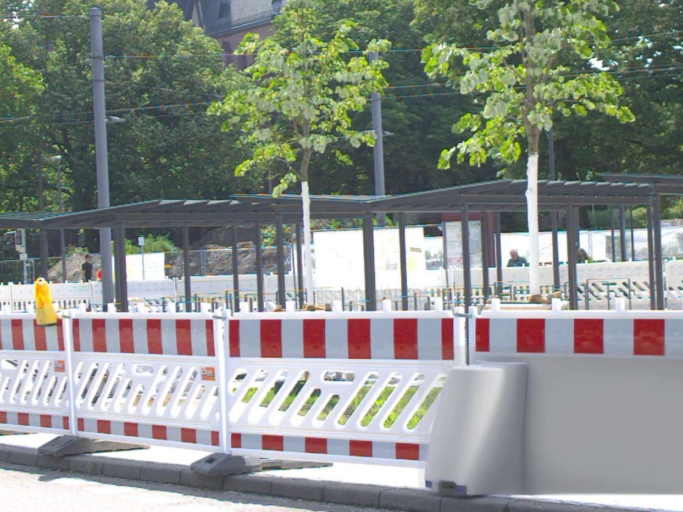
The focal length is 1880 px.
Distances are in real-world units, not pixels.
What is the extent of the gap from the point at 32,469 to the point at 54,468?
11.8 inches

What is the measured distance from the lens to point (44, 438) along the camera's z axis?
50.8ft

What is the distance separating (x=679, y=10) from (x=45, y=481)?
56397mm

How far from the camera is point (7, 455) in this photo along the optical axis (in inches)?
595

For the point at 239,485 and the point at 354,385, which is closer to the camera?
the point at 239,485

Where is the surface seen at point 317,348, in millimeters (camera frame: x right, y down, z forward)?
(-157, 591, 12106)

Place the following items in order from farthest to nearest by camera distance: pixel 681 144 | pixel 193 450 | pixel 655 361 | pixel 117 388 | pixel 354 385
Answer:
pixel 681 144
pixel 354 385
pixel 117 388
pixel 193 450
pixel 655 361

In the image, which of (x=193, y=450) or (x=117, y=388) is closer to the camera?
(x=193, y=450)

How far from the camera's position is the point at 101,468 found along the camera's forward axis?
13.8m

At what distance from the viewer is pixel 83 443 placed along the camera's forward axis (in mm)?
14255

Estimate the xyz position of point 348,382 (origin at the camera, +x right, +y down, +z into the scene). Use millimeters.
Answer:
(81, 1515, 22702)

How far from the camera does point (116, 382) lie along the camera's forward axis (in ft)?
68.6

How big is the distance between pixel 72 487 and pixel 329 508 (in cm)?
210

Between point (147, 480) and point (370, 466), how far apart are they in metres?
1.99

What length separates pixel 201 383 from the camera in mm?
23392

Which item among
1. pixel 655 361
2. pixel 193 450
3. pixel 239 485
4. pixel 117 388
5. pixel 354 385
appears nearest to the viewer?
pixel 655 361

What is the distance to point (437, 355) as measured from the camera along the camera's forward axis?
11.4 meters

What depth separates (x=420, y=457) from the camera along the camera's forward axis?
37.7ft

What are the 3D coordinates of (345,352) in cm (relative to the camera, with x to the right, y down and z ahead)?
(2, 61, 1196)

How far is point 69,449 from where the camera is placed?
561 inches

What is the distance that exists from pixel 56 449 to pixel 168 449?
96cm

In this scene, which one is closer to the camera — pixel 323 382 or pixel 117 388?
pixel 117 388

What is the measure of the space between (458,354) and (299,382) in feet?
37.8
